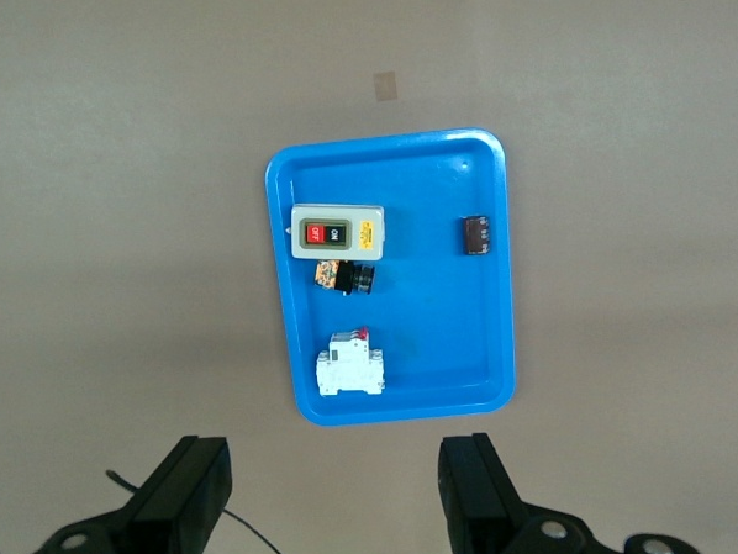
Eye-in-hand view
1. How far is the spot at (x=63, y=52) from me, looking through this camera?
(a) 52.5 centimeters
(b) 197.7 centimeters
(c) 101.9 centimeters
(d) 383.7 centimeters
(a) 52.5 centimeters
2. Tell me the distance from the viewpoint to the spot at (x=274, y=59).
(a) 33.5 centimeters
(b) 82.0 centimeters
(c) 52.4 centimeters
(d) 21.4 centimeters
(c) 52.4 centimeters
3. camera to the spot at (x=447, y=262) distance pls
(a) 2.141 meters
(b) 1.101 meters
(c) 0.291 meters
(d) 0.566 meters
(d) 0.566 meters
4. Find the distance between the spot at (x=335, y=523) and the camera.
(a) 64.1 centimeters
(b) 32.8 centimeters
(a) 64.1 centimeters
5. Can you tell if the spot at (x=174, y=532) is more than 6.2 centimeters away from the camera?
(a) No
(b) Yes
(b) Yes
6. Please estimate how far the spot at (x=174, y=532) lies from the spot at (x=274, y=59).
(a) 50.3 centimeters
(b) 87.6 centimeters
(a) 50.3 centimeters
